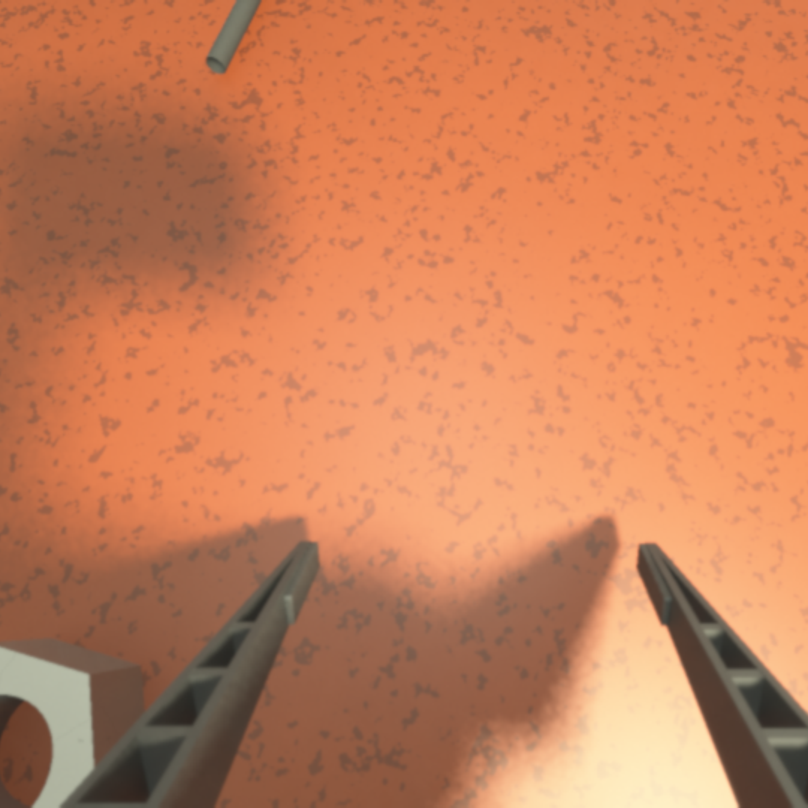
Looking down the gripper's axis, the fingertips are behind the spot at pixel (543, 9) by five inches.
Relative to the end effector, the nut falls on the left.
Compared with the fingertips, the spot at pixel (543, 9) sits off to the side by one inch to the right.
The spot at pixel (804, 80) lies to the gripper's right.
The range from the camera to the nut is five inches.
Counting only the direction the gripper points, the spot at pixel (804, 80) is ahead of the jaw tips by four inches.
